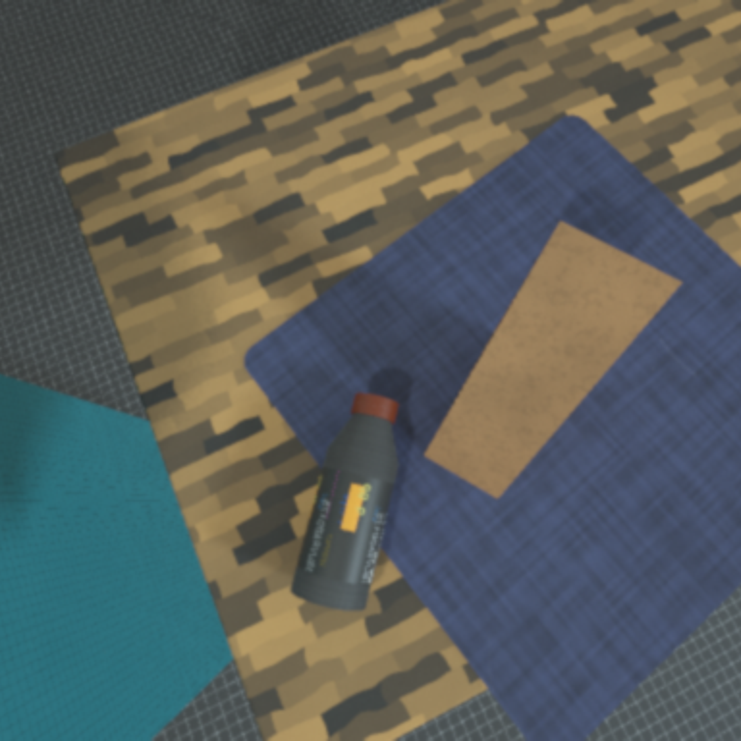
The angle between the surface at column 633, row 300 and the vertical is 34°.
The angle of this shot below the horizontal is 76°.
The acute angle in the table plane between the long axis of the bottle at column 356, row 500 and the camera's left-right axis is 76°.
